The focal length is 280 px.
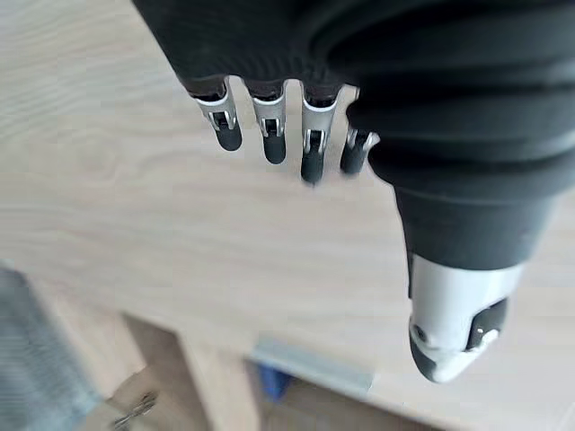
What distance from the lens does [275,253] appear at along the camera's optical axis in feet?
0.856

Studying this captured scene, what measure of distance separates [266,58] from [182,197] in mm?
242

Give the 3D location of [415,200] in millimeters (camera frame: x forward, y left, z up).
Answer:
(68, -30, 8)

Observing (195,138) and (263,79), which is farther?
(195,138)

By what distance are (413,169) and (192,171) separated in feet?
0.803

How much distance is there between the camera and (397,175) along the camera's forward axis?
6.6 centimetres

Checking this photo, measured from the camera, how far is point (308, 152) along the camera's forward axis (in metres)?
0.174

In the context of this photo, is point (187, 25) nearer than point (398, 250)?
Yes

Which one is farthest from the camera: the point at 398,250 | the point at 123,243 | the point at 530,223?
the point at 123,243

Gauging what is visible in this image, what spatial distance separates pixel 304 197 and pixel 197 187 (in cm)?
11.3

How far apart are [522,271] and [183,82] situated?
218 mm

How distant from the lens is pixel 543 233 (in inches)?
6.70

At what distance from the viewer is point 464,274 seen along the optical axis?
7.1 cm

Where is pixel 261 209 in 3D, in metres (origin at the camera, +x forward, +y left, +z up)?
(0.252, 0.028, 0.020)

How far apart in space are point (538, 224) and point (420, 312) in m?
0.040

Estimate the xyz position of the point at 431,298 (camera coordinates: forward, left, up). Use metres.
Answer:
(0.082, -0.040, -0.019)

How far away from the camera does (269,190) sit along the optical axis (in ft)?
0.795

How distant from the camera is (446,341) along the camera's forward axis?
8.5 centimetres

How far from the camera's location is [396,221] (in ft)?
0.668

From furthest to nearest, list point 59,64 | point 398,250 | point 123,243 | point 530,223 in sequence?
point 123,243 > point 59,64 > point 398,250 > point 530,223

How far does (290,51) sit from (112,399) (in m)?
0.951

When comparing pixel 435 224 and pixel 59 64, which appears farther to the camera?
pixel 59 64

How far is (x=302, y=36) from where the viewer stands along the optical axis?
59mm
